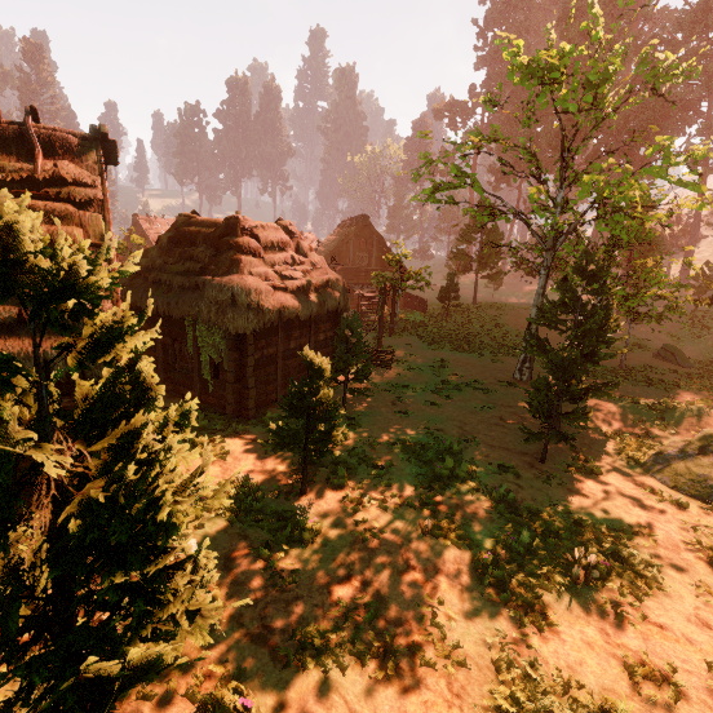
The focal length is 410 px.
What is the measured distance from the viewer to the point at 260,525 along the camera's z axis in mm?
8903

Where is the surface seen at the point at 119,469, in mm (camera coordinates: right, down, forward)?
(-1969, 940, 3377)

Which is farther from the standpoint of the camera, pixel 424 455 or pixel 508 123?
pixel 508 123

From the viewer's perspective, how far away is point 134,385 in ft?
13.6

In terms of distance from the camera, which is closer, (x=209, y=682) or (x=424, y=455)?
(x=209, y=682)

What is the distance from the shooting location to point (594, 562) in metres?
7.78

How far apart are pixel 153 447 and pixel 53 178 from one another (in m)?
8.92

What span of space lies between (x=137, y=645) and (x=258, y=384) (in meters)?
11.6

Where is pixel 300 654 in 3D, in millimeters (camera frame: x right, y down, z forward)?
(-870, 4583, 6252)

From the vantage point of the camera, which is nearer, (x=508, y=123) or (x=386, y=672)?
(x=386, y=672)

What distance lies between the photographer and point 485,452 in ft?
42.8

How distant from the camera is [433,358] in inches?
884

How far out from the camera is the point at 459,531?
9191mm

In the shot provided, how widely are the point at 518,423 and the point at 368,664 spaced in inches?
451

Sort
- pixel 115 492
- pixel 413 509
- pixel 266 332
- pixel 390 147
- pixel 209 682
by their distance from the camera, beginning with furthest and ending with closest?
pixel 390 147 → pixel 266 332 → pixel 413 509 → pixel 209 682 → pixel 115 492

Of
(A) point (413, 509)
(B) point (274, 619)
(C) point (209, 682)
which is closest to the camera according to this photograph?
(C) point (209, 682)

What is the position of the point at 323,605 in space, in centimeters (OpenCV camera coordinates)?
(-58, 436, 715)

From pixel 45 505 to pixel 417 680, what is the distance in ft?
18.4

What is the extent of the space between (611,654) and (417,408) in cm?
1041

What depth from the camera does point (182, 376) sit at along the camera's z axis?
15.1m

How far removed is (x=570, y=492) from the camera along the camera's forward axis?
11.1 meters

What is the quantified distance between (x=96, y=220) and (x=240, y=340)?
525 centimetres

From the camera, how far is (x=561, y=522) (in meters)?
9.81
